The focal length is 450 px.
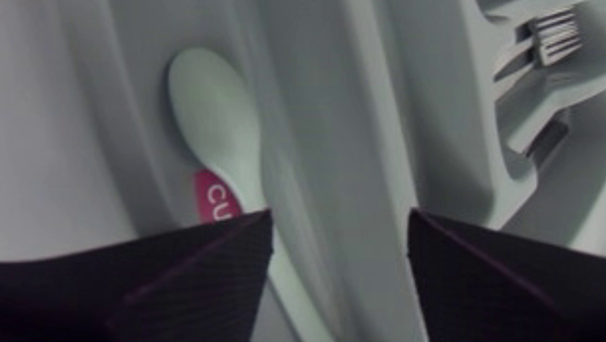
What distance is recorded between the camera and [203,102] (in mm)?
122

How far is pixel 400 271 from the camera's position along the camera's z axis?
137 millimetres

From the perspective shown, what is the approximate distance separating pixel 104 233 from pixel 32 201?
0.071 feet

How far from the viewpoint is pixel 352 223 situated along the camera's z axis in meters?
0.14

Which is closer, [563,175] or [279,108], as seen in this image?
[279,108]

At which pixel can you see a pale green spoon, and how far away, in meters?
(239, 156), 0.128 meters

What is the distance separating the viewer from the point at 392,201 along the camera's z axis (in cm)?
12.7

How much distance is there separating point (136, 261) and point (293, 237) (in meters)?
0.08

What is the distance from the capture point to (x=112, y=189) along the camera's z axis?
0.09 meters

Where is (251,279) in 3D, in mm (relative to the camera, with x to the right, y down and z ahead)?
(-14, 29, 116)

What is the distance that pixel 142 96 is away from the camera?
0.12m

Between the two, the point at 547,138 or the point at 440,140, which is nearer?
the point at 440,140

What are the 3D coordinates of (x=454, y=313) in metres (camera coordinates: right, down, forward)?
(0.033, 0.033, 0.094)

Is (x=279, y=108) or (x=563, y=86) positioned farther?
(x=563, y=86)

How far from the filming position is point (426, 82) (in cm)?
15.6

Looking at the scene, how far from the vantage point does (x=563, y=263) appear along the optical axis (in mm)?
70

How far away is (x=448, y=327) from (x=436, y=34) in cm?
9.6
